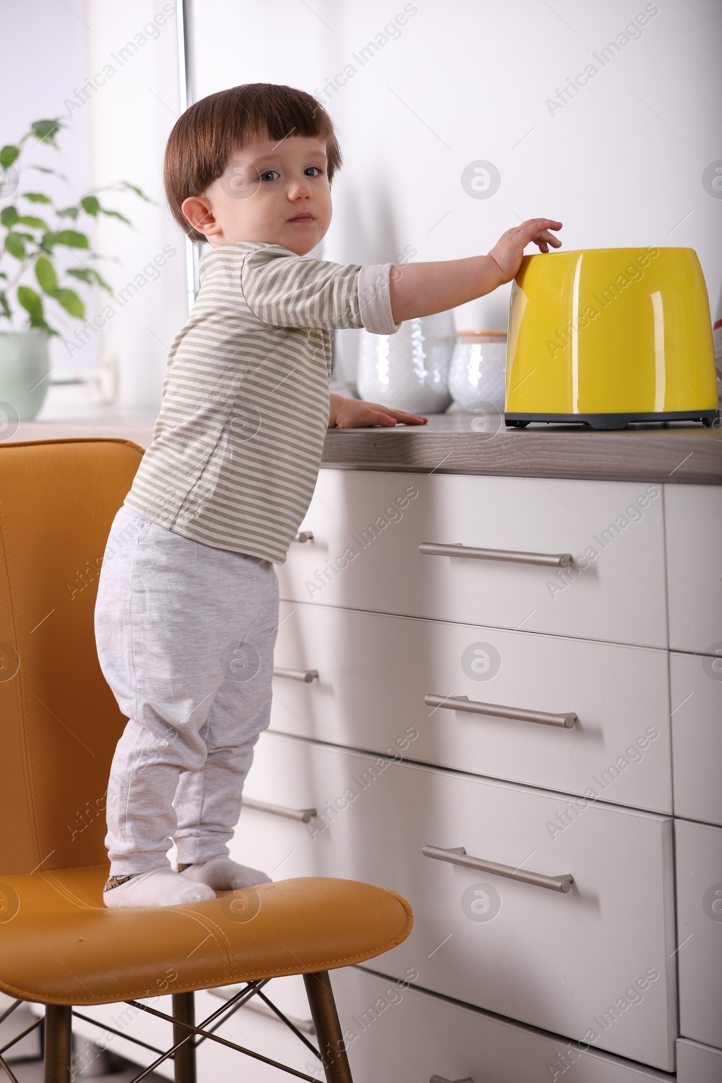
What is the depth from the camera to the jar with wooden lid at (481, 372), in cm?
309.9
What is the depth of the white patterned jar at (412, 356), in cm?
320.5
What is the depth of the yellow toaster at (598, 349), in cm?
258.5
